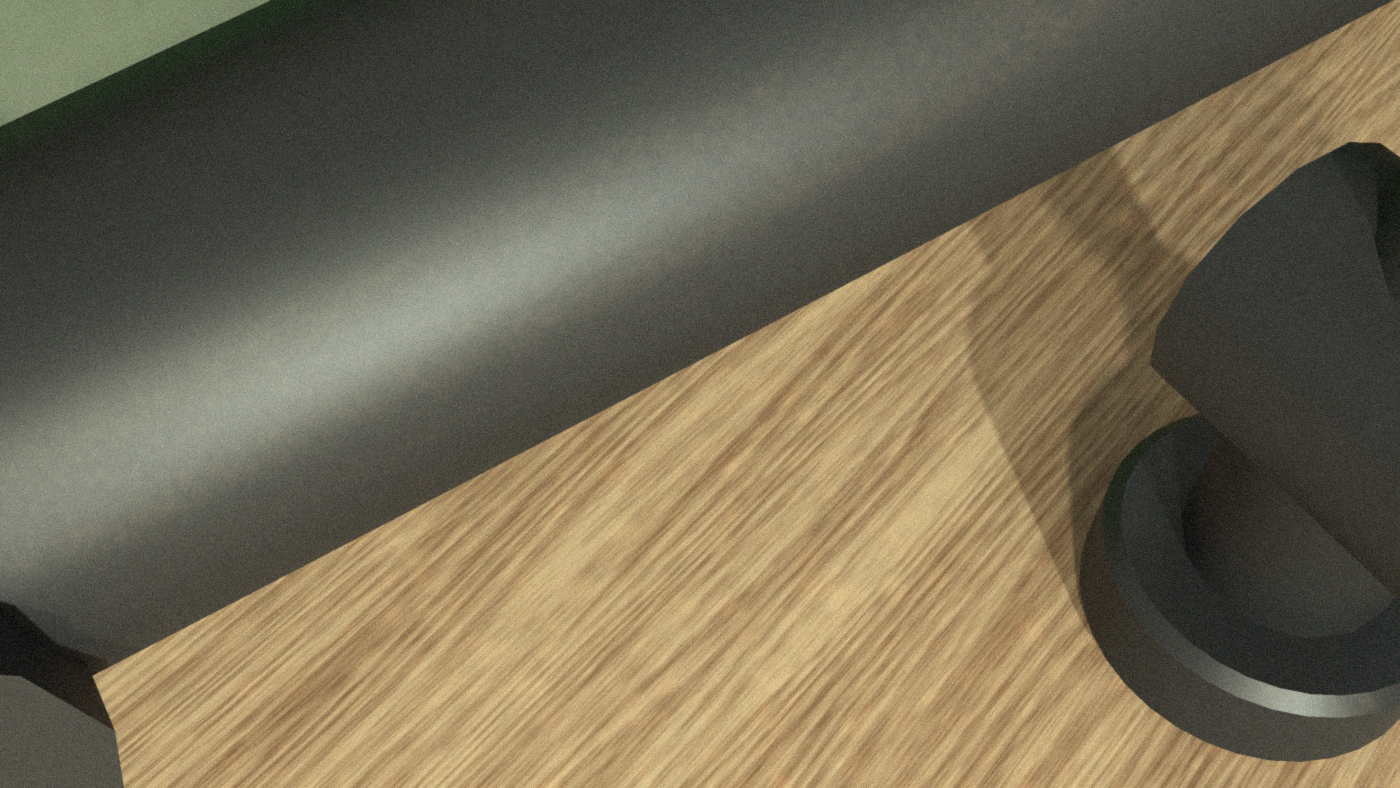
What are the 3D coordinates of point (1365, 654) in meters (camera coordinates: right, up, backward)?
(0.167, -0.065, -0.348)

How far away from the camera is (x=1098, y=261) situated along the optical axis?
18.80 inches

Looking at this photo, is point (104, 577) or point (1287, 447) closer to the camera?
point (104, 577)

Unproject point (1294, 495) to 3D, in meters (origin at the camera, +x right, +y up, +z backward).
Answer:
(0.132, -0.022, -0.308)

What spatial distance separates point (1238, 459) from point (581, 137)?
0.25 metres

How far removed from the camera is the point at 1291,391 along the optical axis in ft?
0.96

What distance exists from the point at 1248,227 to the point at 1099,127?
16.4 centimetres

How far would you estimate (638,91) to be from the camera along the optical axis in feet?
0.43

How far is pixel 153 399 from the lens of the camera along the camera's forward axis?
4.98 inches

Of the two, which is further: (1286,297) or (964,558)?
(964,558)

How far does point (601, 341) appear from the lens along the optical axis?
0.460ft

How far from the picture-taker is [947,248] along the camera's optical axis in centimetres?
48.0

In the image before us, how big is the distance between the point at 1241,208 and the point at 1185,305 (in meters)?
0.21

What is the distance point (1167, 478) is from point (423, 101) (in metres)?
0.30

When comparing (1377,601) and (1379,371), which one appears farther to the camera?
(1377,601)

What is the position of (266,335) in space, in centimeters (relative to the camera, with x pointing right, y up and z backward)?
(-4.0, 0.5, -12.8)

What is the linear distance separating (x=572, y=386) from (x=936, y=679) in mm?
262

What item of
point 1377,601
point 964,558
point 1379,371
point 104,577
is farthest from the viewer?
point 964,558

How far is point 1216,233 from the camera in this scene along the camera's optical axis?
0.49 metres

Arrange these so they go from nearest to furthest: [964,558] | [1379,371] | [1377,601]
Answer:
[1379,371]
[1377,601]
[964,558]

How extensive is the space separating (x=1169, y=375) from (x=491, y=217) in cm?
23.6

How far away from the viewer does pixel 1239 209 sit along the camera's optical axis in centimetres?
49.4

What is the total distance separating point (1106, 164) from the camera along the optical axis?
1.664ft
